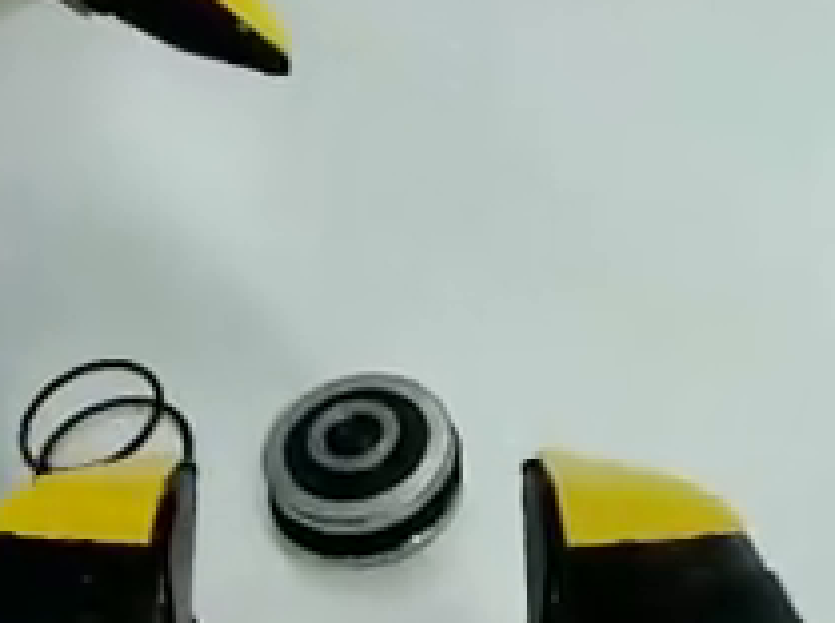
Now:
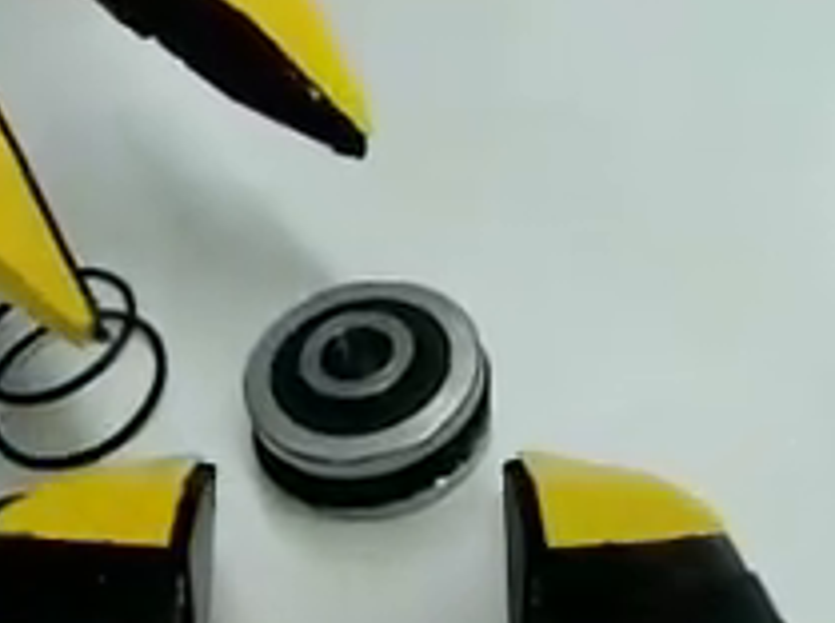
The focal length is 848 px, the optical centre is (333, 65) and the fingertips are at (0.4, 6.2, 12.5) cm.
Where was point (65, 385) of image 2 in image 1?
[104, 459]
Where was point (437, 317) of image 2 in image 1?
[418, 404]
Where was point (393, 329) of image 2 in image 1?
[383, 415]
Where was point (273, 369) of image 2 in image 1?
[285, 447]
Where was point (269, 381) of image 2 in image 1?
[282, 457]
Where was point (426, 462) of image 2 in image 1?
[412, 519]
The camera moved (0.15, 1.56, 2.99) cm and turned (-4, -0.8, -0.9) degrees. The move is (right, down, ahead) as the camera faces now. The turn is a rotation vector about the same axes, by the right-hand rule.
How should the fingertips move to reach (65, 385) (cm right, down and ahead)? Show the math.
Same point in image 1: (104, 459)
Lens distortion: too large to triangulate
Depth ≈ 17.3 cm
Right of the camera ≈ -6.0 cm
Down from the camera ≈ 7.2 cm
From the fingertips = (right, down, depth) - fingertips = (-6.0, 7.2, 17.3) - (0.4, 6.2, 12.5) = (-6.4, 1.0, 4.8) cm
Between the fingers? no
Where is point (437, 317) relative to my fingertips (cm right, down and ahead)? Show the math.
Same point in image 1: (418, 404)
Lens distortion: too large to triangulate
Depth ≈ 14.6 cm
Right of the camera ≈ 1.9 cm
Down from the camera ≈ 4.5 cm
From the fingertips = (right, down, depth) - fingertips = (1.9, 4.5, 14.6) - (0.4, 6.2, 12.5) = (1.5, -1.7, 2.1) cm
Between the fingers? no
